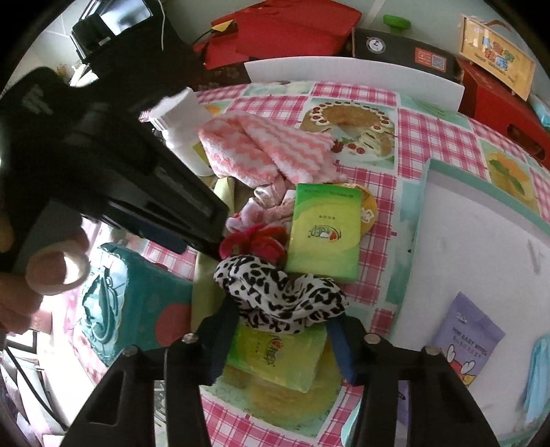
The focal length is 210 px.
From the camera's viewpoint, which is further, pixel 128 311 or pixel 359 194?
pixel 359 194

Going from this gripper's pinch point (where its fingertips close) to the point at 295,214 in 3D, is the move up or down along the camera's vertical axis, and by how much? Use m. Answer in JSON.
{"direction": "up", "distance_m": 0.054}

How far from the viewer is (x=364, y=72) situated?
23.9 cm

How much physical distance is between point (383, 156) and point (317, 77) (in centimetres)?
22.8

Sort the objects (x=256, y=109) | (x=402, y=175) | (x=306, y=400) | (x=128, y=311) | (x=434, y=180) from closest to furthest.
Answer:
(x=128, y=311) < (x=306, y=400) < (x=434, y=180) < (x=402, y=175) < (x=256, y=109)

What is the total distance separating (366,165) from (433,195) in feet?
0.238

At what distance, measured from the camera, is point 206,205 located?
86 millimetres

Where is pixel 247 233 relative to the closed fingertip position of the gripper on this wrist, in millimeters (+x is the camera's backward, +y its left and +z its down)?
(-6, 22, -42)

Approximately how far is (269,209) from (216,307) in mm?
86

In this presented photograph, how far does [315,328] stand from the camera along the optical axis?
0.123 metres

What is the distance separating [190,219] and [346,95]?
0.277 m

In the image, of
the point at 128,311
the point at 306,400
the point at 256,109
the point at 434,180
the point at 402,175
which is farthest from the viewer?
the point at 256,109

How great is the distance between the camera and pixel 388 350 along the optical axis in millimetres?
69

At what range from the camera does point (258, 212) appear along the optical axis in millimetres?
151

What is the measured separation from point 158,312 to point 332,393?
0.134 meters

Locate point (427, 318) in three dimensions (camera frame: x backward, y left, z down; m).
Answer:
(-0.121, -0.110, 0.057)

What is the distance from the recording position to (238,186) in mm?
204

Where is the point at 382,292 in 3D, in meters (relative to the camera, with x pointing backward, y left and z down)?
(-0.142, -0.077, 0.037)

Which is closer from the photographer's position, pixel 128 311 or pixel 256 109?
pixel 128 311

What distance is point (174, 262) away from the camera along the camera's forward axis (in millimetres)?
198

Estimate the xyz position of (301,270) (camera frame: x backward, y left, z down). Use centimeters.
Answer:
(-12.8, -1.4, 1.7)

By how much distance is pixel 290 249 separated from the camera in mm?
132

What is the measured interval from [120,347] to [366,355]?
13.0 centimetres

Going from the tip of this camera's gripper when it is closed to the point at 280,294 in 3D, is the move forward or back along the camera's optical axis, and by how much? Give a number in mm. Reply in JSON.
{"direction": "back", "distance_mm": 25}

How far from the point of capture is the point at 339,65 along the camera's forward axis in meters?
0.248

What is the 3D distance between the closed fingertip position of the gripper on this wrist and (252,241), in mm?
41
